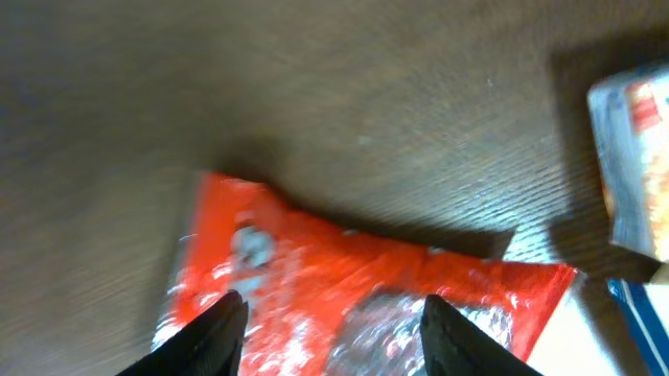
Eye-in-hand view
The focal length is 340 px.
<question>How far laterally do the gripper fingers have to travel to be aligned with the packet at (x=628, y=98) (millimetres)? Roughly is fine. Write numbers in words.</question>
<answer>Right one hundred twelve millimetres.</answer>
